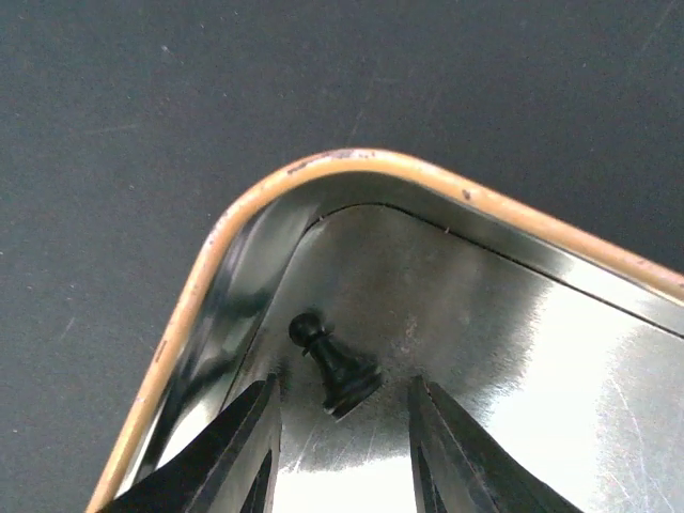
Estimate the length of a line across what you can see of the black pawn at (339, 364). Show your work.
Physical size ~ 2.4 cm
Edges: (314, 313), (359, 403)
Size in the image = sqrt((359 - 314)**2 + (403 - 313)**2) = 101 px
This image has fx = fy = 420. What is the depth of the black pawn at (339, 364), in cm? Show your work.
Distance from the camera = focal length * physical size / size in the image = 420 * 2.4 / 101 = 10.0 cm
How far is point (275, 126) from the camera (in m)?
0.106
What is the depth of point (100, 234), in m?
0.111
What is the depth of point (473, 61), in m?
0.102
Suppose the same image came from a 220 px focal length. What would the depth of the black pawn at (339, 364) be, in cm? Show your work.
Distance from the camera = focal length * physical size / size in the image = 220 * 2.4 / 101 = 5.2 cm
